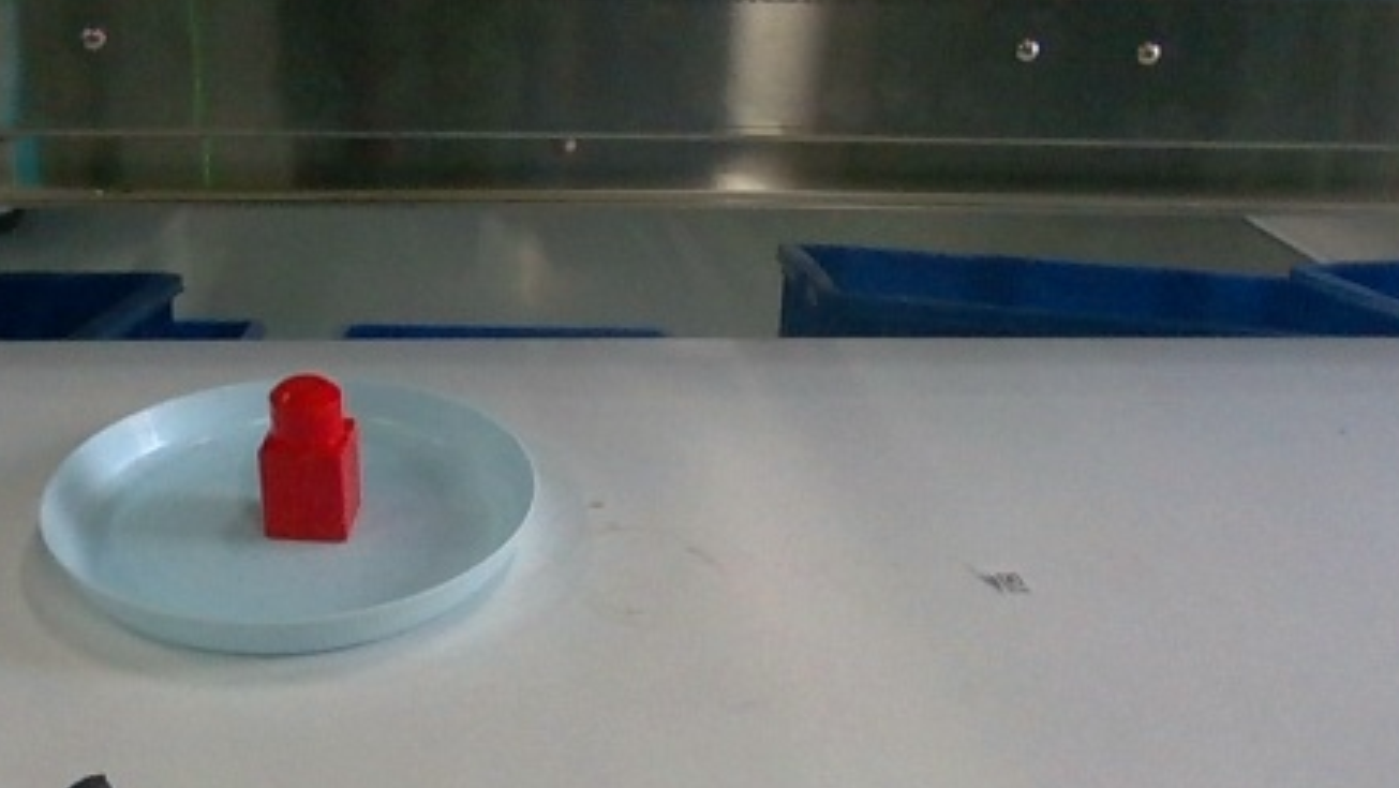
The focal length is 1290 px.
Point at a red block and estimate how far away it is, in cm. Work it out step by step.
Location: (313, 458)
Edge pixels: (310, 374), (310, 541)
Size in the image = 541 - 374 = 167 px
Real size ≈ 6.1 cm
Distance = focal length × real size / size in the image = 1290 × 6.1 / 167 = 47.1 cm
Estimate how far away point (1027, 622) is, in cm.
45.1
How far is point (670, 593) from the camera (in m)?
0.461
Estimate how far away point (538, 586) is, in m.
0.460
